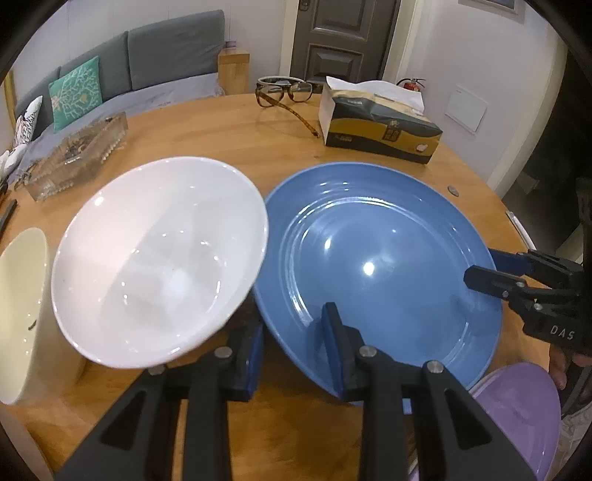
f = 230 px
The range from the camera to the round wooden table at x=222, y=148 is 9.4 inches.
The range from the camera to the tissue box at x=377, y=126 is 8.9 inches.
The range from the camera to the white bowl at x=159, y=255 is 5.1 inches.
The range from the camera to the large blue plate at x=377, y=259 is 6.3 inches.
